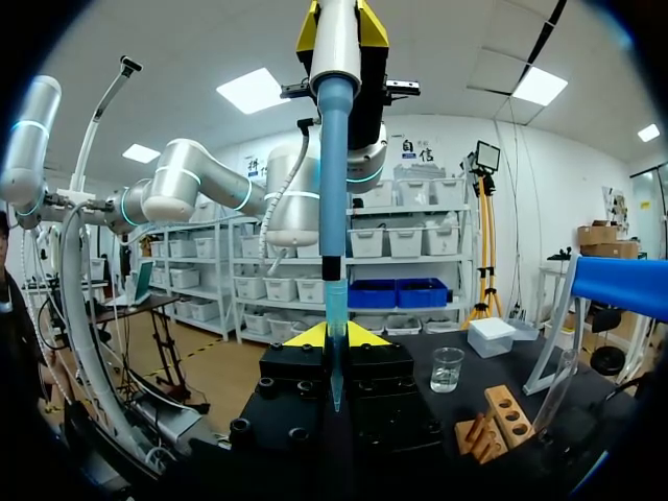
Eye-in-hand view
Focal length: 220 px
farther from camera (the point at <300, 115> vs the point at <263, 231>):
the point at <300, 115>
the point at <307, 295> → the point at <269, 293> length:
1.3 feet
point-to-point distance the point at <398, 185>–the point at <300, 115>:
5.0 feet
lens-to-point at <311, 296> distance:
6.5 feet
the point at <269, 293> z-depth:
6.8 feet
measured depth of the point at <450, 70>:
4.5 feet
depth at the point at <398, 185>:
6.0 feet
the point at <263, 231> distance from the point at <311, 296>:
5.8 feet
